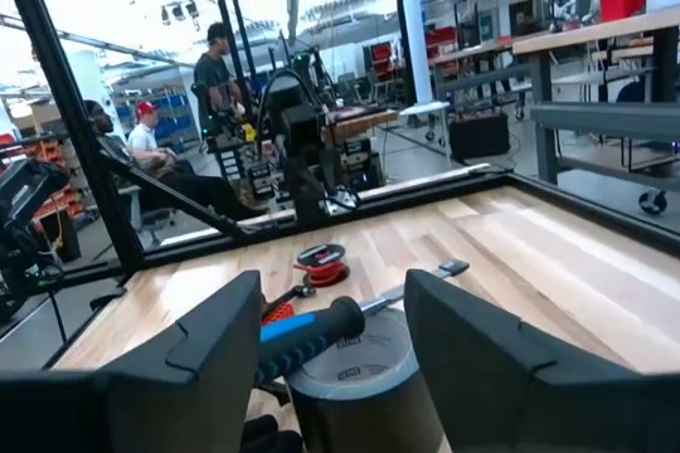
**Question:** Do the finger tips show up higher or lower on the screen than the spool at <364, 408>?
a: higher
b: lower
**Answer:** a

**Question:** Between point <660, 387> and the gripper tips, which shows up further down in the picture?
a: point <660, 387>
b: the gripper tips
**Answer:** a

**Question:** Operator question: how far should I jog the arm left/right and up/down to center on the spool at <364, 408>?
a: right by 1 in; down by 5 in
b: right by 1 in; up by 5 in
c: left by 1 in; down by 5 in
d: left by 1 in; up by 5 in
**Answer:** a

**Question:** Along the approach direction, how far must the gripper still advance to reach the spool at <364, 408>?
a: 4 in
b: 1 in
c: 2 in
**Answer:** a

